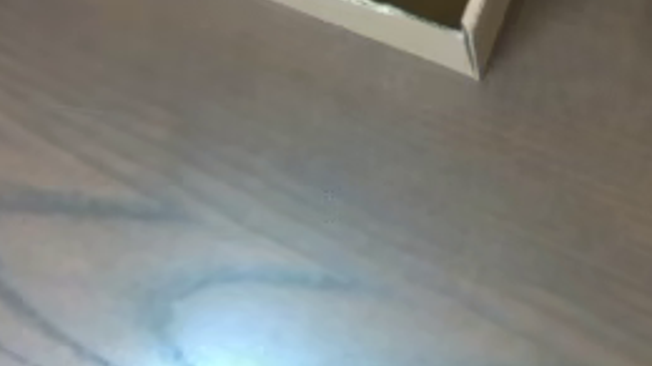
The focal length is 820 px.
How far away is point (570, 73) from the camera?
344 mm

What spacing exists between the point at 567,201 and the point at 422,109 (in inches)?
2.98

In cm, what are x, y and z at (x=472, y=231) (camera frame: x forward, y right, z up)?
(35.1, 6.4, -2.1)

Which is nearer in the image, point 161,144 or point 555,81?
point 555,81

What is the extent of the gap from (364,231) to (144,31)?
134 millimetres

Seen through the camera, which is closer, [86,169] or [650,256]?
[650,256]

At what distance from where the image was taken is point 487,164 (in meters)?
0.351

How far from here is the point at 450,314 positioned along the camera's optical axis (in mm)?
352

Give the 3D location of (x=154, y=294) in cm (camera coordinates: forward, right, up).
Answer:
(38.0, -7.2, -4.8)

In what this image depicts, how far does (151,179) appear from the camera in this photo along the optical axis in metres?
0.382

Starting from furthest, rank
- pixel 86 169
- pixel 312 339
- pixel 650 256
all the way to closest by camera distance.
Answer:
pixel 86 169 > pixel 312 339 > pixel 650 256

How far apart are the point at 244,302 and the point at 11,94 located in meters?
0.141

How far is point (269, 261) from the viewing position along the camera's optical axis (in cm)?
37.0

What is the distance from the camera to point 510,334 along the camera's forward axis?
1.137ft

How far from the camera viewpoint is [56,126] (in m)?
0.392

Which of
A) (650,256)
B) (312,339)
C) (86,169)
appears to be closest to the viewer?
(650,256)

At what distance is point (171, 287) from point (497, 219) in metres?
0.146

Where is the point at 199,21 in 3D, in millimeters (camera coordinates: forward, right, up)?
(380, -54, 73)

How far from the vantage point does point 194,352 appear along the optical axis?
376 mm

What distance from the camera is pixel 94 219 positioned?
0.387 meters

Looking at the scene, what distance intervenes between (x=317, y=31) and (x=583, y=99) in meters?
0.122

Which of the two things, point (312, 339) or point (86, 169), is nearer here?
point (312, 339)

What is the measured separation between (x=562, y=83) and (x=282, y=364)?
0.173 m
